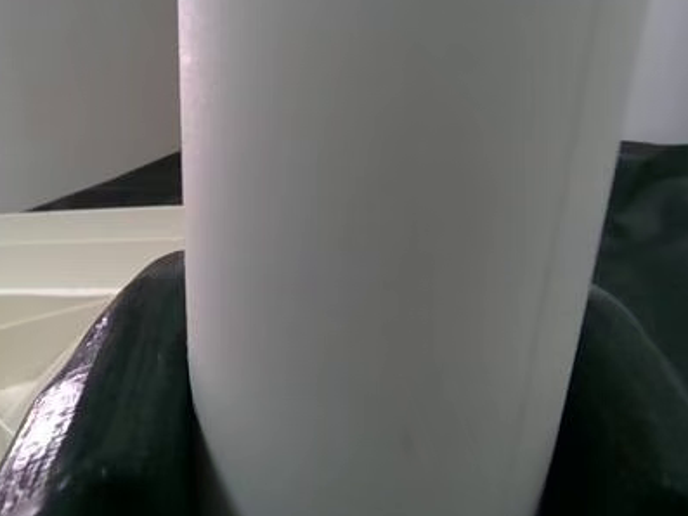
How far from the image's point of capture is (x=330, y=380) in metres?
0.057

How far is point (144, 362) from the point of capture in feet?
0.204

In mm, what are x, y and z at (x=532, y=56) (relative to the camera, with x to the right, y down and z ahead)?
(14, -15, 53)

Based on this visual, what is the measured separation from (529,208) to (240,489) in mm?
34

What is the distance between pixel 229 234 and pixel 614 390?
3.6 centimetres

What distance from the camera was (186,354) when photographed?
6.5 cm

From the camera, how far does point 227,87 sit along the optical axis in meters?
0.056

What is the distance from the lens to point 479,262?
5.5 centimetres

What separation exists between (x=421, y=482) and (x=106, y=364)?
0.095 ft

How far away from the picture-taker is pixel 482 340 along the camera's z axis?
5.7 cm

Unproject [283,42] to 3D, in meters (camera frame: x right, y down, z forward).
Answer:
(-0.005, -0.016, 0.052)

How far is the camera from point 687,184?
1.522 feet

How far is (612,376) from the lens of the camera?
0.065 m

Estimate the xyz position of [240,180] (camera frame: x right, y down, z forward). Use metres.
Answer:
(-0.008, -0.006, 0.056)

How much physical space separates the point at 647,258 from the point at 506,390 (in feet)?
1.090

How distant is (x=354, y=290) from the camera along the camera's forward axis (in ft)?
0.180

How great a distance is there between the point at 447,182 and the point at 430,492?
26mm
